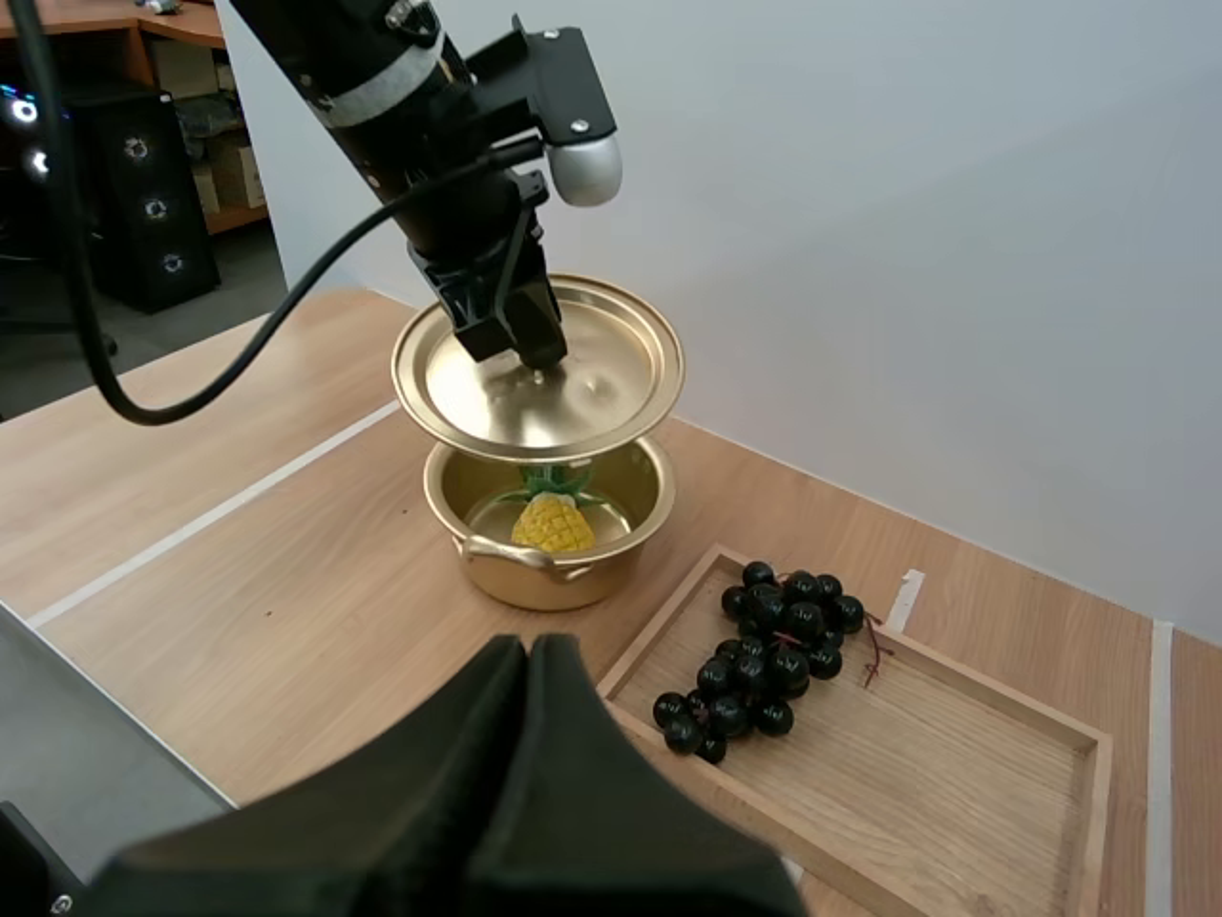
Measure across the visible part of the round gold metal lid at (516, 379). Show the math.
True span ≈ 16.6 cm
Opposite edges: (406, 406), (677, 340)
Span in pixels = √((677 − 406)² + (406 − 340)²) = 279 px
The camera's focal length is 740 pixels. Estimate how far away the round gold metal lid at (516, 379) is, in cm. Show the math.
Distance from the camera = focal length × true span ÷ span in pixels = 740 × 16.6 ÷ 279 = 44.0 cm
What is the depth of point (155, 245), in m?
2.08
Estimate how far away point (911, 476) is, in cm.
58.1
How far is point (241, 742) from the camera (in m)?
0.40
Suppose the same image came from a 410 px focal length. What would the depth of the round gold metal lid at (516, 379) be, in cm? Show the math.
Distance from the camera = focal length × true span ÷ span in pixels = 410 × 16.6 ÷ 279 = 24.4 cm
